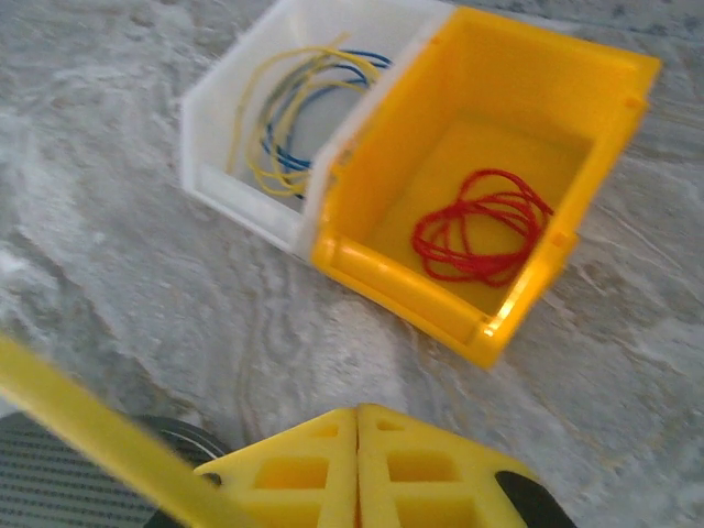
The distance between the lens and the white bin at (392, 28) is 301 mm.
The physical length of the yellow plastic bin at (541, 105) comes to roughly 183 mm.
The real-world width of the yellow plastic bin at (541, 105) is close to 122 mm.
The depth of the yellow plastic bin at (541, 105) is 278 mm.
